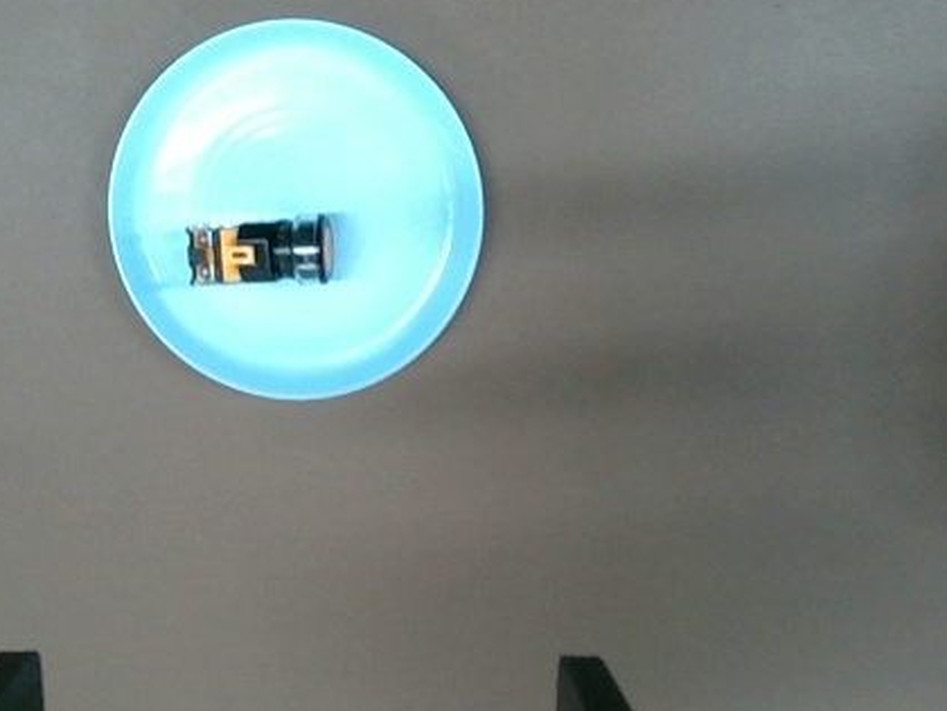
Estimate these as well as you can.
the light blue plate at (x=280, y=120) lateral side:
Left.
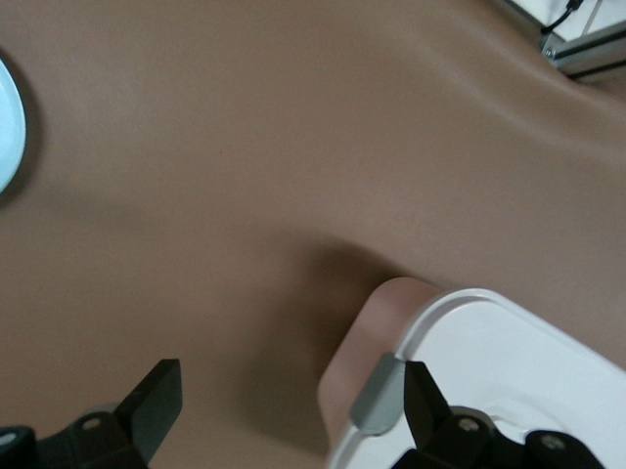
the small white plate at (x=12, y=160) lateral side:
Left.
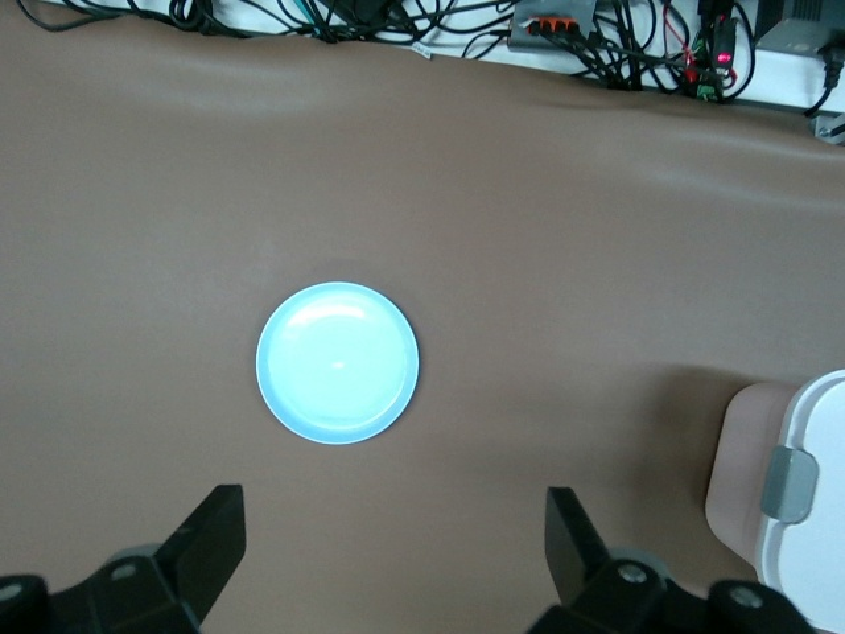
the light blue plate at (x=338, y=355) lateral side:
Left.
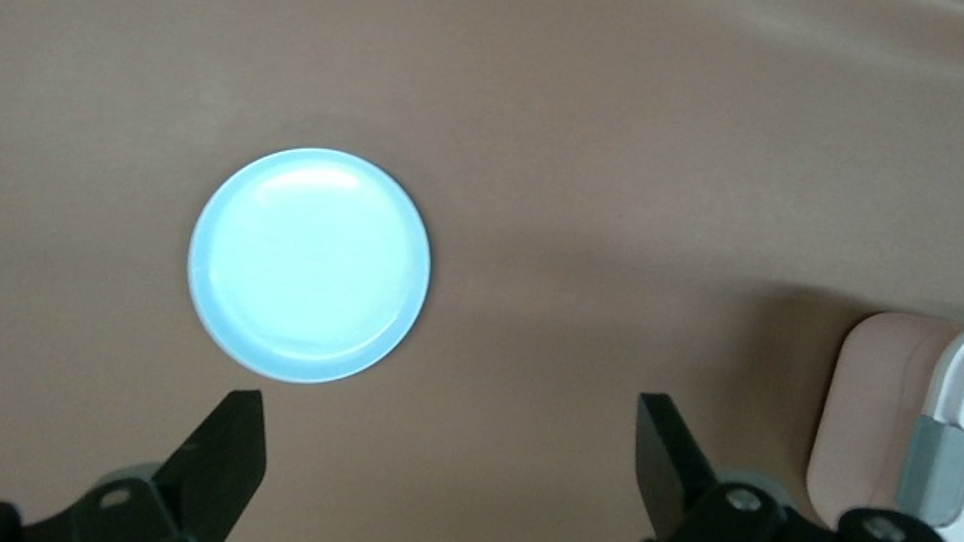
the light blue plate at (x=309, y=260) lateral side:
Left.
